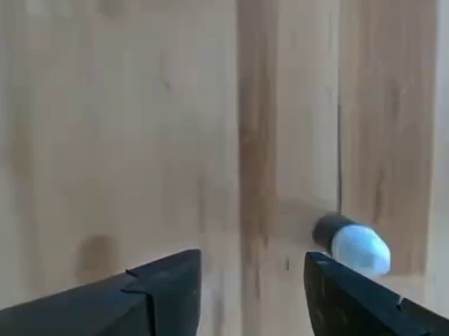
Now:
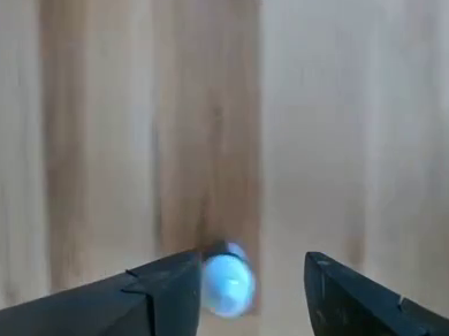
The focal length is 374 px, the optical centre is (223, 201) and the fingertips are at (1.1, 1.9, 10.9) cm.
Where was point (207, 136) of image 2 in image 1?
[385, 115]
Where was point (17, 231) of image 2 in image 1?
[213, 203]
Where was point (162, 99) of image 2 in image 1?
[347, 82]
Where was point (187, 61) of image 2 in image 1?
[369, 48]
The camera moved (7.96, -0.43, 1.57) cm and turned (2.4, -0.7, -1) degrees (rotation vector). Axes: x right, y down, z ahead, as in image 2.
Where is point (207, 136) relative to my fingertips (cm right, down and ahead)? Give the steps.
Same point in image 1: (385, 115)
Lens distortion: small
Corrected for the turn = (385, 115) rotated by (-2.4, 0.7, 1) degrees = (390, 134)
Disparity in x = 390 - 207 = 183 px
Pixels from centre = 390 - 223 = 167 px
Depth = (focal length * move right - pixels from centre * move ahead) / disparity = (374 * 7.96 - 167 * 1.57) / 183 = (2977.04 - 262.19) / 183 = 2714.85 / 183 = 14.8 cm
Right of the camera = (x - centre x) * depth / focal length = (207 - 223) * 14.8 / 374 = -0.6 cm
Down from the camera = (y - centre y) * depth / focal length = (136 - 201) * 14.8 / 374 = -2.6 cm
Offset = (right, down, depth) - fingertips = (-0.6, -2.6, 14.8) - (1.1, 1.9, 10.9) = (-1.7, -4.5, 3.9) cm
Between the fingers? no
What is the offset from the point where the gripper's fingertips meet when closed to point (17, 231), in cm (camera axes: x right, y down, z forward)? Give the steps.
Same point in image 1: (213, 203)
Lens distortion: small
Corrected for the turn = (213, 203) rotated by (-2.4, 0.7, 1) degrees = (217, 219)
Disparity in x = 217 - 17 = 200 px
Pixels from centre = 217 - 223 = -6 px
Depth = (focal length * move right - pixels from centre * move ahead) / disparity = (374 * 7.96 - (-6) * 1.57) / 200 = (2977.04 - (-9.42)) / 200 = 2986.46 / 200 = 14.9 cm
Right of the camera = (x - centre x) * depth / focal length = (17 - 223) * 14.9 / 374 = -8.2 cm
Down from the camera = (y - centre y) * depth / focal length = (231 - 201) * 14.9 / 374 = 1.2 cm
Offset = (right, down, depth) - fingertips = (-8.2, 1.2, 14.9) - (1.1, 1.9, 10.9) = (-9.3, -0.7, 4.0) cm
Between the fingers? no
